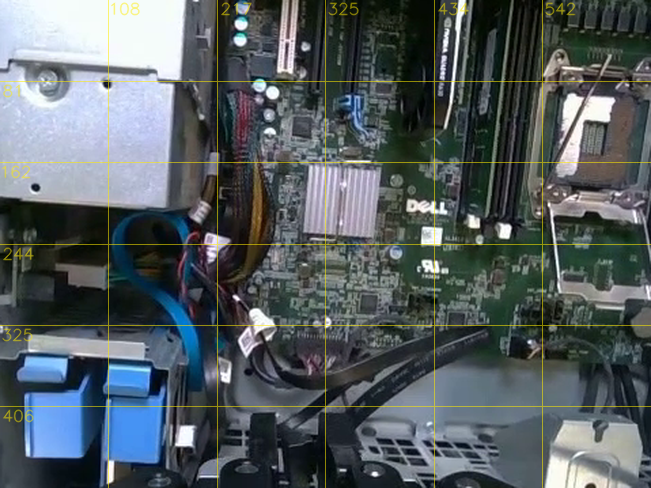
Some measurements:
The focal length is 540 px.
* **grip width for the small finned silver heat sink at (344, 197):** 43 millimeters
